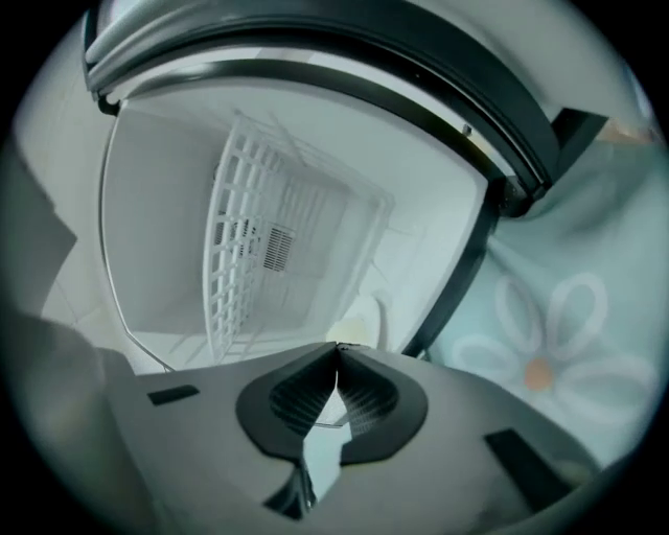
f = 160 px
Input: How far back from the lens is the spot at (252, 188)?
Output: 0.170m.
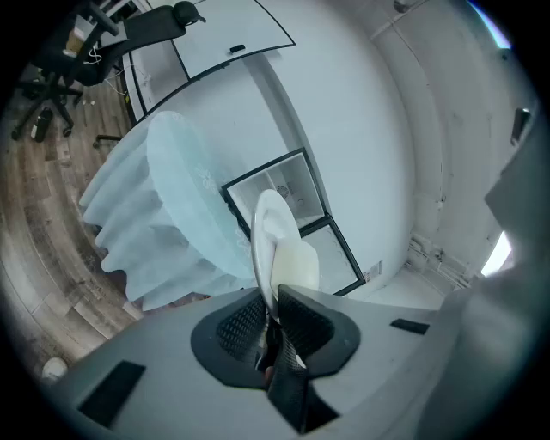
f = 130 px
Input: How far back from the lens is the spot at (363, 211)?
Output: 1.353m.
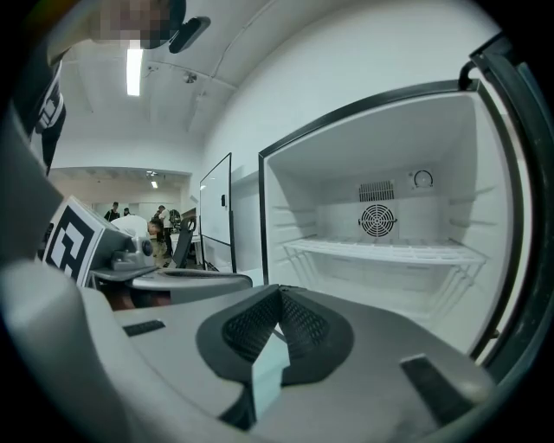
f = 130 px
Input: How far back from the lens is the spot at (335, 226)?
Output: 0.366m.
